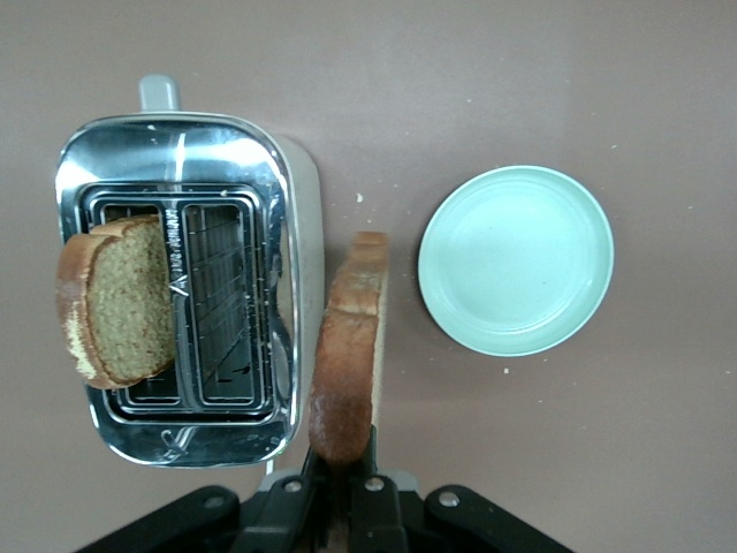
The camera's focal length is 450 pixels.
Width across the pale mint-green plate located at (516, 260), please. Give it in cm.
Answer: For the pale mint-green plate located at (516, 260), the width is 19.9 cm.
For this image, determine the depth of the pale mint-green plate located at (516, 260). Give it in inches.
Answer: From the lens, the pale mint-green plate located at (516, 260) is about 18.5 in away.
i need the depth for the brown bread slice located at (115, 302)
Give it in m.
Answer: Measured from the camera, the brown bread slice located at (115, 302) is 0.268 m away.
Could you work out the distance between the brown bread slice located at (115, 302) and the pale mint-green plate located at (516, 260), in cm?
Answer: Measured in 3D, the distance from the brown bread slice located at (115, 302) to the pale mint-green plate located at (516, 260) is 37.0 cm.
